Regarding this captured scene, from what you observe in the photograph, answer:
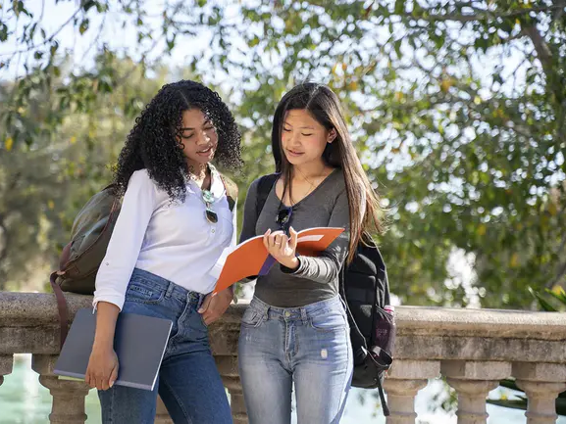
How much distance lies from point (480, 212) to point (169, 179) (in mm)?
6350

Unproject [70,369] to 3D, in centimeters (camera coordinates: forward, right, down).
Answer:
(268, -67, 49)

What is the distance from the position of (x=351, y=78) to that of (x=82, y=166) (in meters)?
5.59

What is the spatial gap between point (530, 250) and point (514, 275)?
157cm

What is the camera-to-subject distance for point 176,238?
2.87 m

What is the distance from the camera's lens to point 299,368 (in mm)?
2836

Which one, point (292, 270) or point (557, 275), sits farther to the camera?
point (557, 275)

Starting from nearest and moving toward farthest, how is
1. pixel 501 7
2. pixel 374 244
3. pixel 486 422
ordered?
pixel 374 244 < pixel 486 422 < pixel 501 7

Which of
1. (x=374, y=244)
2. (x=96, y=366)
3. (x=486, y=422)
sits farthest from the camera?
(x=486, y=422)

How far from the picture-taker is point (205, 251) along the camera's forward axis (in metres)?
2.91

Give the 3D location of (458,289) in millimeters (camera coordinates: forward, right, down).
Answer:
(9611, 1972, 870)

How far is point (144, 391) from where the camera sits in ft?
9.00

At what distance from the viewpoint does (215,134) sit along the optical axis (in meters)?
3.03

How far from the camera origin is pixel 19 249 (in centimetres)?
3365

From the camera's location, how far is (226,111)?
3135 mm

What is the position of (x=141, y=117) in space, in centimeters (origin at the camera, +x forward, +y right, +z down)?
(304, -50, -33)

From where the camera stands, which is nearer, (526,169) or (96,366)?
(96,366)

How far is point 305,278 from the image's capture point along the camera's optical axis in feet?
9.12

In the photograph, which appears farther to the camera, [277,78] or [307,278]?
[277,78]

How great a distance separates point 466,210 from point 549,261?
127 centimetres

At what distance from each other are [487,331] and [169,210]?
1.64 m

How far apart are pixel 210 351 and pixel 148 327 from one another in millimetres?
392

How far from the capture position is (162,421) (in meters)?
3.36
